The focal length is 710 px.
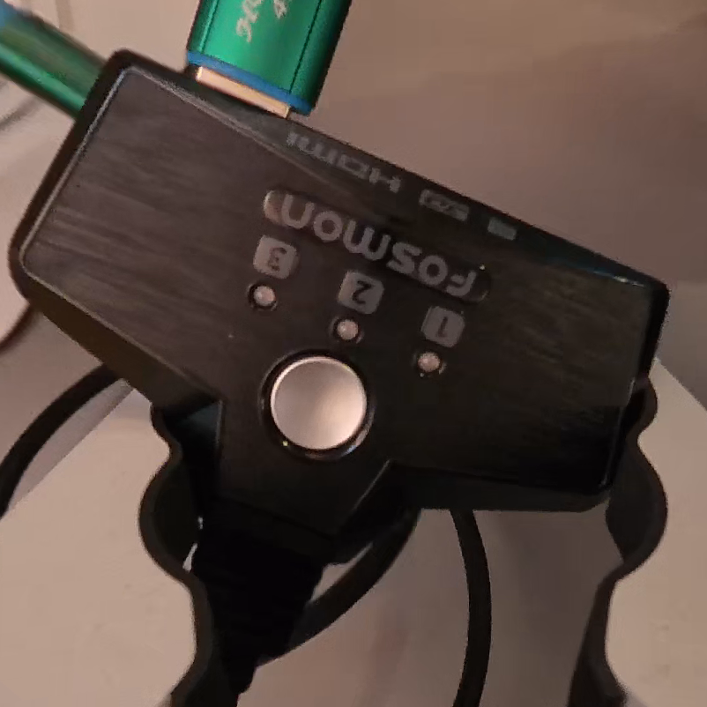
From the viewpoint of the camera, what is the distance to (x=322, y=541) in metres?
0.11

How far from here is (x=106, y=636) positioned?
74 millimetres

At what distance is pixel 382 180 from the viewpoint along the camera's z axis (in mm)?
106

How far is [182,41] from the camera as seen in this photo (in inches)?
11.95

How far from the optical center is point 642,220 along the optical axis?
0.28 m

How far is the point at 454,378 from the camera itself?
107mm

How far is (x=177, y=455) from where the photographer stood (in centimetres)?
10.5

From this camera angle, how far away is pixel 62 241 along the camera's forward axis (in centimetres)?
10.8
